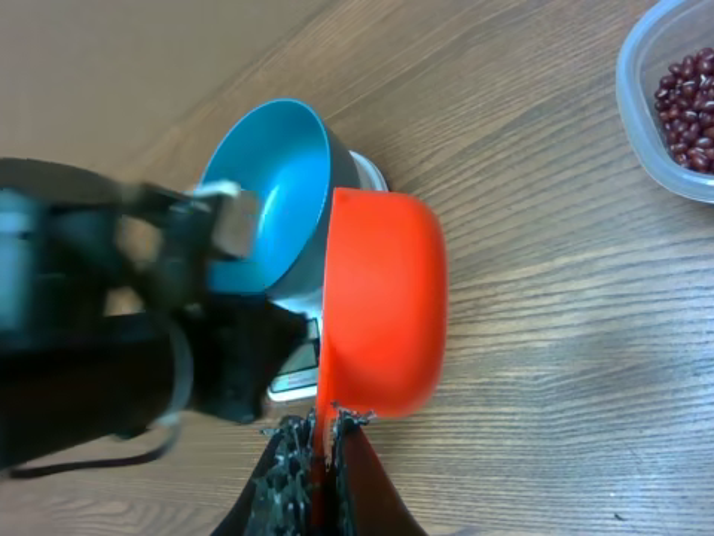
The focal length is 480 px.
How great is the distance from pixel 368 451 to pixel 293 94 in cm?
53.1

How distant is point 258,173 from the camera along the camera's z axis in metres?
0.453

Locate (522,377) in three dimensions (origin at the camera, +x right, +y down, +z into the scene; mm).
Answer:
(107, 71, 318)

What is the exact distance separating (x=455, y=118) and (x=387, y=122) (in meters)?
0.071

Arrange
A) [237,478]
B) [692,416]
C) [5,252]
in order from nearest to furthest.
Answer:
[5,252], [692,416], [237,478]

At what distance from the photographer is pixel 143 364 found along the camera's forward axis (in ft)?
0.709

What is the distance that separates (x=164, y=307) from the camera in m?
0.239

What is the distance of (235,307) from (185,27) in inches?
18.68

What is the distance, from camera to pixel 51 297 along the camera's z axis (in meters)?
0.166

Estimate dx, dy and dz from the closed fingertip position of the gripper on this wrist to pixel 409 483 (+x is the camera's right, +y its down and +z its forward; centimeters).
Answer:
(4.2, 11.9, 25.2)

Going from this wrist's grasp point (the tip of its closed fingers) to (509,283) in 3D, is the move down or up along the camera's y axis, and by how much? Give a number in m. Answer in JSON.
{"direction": "up", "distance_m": 0.024}

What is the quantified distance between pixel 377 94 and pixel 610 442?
347mm

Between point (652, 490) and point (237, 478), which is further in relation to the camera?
point (237, 478)

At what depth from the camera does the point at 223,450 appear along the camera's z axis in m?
0.476

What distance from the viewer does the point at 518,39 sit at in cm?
38.2

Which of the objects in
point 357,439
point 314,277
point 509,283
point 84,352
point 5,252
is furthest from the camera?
point 314,277

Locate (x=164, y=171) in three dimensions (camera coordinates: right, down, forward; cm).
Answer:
(-28.9, -14.4, 70.7)

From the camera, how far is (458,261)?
36.7 centimetres

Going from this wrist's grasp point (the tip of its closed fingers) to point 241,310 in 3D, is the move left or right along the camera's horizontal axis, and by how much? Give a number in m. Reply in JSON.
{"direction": "left", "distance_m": 0.054}

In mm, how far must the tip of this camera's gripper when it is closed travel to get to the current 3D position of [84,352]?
149

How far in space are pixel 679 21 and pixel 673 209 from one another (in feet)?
0.329

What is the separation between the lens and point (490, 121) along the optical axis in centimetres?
38.0

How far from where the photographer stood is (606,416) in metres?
0.284

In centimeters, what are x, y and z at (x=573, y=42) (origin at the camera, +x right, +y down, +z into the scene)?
(15.6, -16.3, 35.3)

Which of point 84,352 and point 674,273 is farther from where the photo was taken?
point 674,273

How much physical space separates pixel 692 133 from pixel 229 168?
346 millimetres

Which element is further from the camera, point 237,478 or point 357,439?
point 237,478
